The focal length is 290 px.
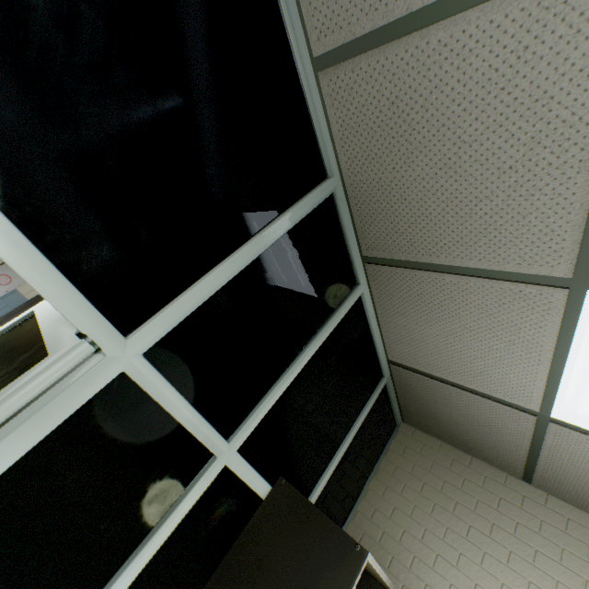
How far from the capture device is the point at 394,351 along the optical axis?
2240mm

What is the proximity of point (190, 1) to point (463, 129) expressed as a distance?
1.00m

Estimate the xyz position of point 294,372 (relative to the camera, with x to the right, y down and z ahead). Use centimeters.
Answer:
(0, 42, 157)

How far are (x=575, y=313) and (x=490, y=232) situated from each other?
0.50 metres

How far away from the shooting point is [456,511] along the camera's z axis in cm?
231

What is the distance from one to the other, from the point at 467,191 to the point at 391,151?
357 millimetres

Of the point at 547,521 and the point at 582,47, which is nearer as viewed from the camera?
the point at 582,47

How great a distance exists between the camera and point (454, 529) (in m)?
2.23

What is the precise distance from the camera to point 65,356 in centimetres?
81

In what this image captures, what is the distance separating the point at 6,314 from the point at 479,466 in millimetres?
6931

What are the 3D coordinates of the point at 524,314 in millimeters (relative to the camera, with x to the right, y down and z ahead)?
(1082, 93, 1388)

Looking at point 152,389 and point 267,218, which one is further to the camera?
point 267,218

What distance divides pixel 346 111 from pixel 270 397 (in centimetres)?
137

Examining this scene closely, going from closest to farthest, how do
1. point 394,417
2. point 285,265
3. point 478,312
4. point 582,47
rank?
1. point 582,47
2. point 285,265
3. point 478,312
4. point 394,417

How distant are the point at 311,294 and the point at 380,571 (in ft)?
4.52

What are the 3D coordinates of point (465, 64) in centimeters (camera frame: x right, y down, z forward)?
(55, -75, 96)

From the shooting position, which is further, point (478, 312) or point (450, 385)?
point (450, 385)

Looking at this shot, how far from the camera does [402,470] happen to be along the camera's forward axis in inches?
104

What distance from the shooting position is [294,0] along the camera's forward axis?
3.77ft

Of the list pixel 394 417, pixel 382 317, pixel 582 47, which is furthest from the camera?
pixel 394 417

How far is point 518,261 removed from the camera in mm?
1250

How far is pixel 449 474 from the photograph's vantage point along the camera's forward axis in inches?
98.4

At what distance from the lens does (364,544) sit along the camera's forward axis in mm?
2340
